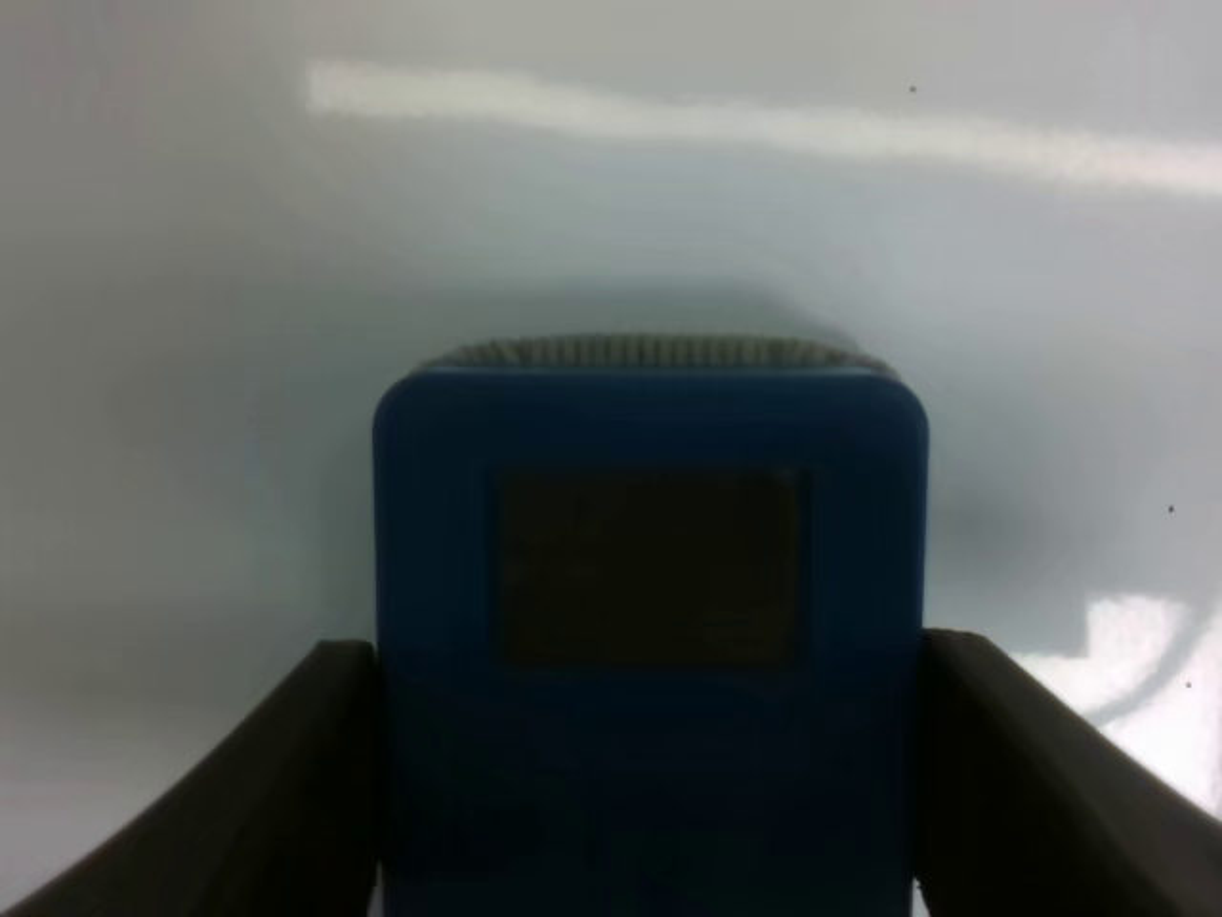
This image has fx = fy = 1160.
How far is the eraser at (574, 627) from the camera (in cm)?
11.6
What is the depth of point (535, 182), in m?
0.14
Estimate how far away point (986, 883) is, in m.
0.10
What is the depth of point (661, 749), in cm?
11.7
